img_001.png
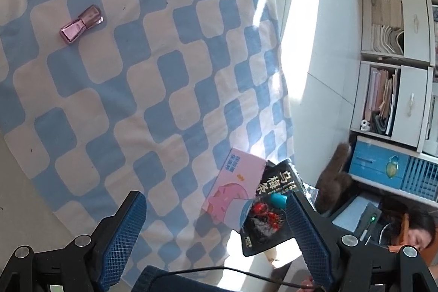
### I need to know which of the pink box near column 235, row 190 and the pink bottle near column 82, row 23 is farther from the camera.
the pink box

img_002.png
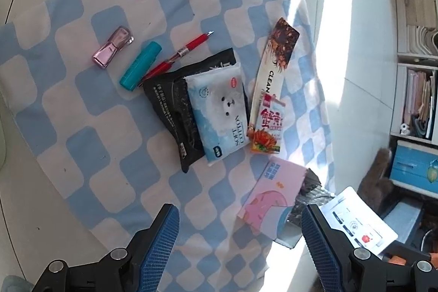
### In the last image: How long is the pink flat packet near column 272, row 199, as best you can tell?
approximately 14.8cm

